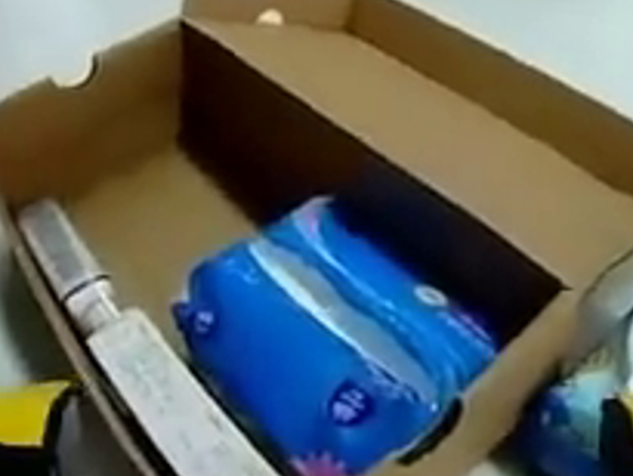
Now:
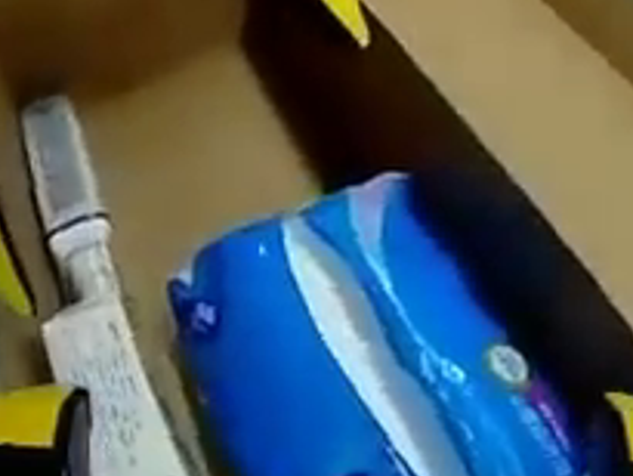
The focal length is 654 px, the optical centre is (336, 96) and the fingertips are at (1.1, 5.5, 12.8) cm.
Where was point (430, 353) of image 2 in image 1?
[377, 299]
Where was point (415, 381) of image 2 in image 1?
[371, 319]
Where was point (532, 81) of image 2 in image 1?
[409, 117]
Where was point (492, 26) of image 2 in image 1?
[375, 89]
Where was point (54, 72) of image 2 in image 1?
[38, 182]
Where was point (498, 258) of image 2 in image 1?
[408, 232]
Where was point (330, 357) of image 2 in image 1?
[308, 316]
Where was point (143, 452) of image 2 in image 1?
[184, 402]
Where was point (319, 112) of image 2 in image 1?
[250, 174]
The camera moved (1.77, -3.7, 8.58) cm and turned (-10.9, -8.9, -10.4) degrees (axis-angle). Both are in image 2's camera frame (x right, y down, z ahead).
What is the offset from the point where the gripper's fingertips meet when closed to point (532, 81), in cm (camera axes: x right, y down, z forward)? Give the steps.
Same point in image 1: (409, 117)
Lens distortion: small
Without the rotation = (409, 117) rotated by (10.9, 8.9, 10.4) degrees = (522, 14)
Shift in y = 14 - 81 = -67 px
Pixels from centre = 14 - 96 = -82 px
Depth = (focal length × move down - pixels from centre × move ahead) / shift = (654 × (-3.7) - (-82) × 8.58) / (-67) = (-2419.8 - (-703.56)) / (-67) = -1716.24 / (-67) = 25.6 cm
Right of the camera ≈ 8.0 cm
Down from the camera ≈ -0.6 cm
From the fingertips = (right, down, depth) - fingertips = (8.0, -0.6, 25.6) - (1.1, 5.5, 12.8) = (6.9, -6.1, 12.8) cm
Is that point where the fingertips would close? no
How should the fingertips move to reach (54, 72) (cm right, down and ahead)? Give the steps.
Same point in image 1: (38, 182)
Lens distortion: too large to triangulate
Depth ≈ 30.8 cm
Right of the camera ≈ -14.3 cm
Down from the camera ≈ -1.2 cm
From the fingertips = (right, down, depth) - fingertips = (-14.3, -1.2, 30.8) - (1.1, 5.5, 12.8) = (-15.4, -6.7, 18.0) cm
Is that point where the fingertips would close? no
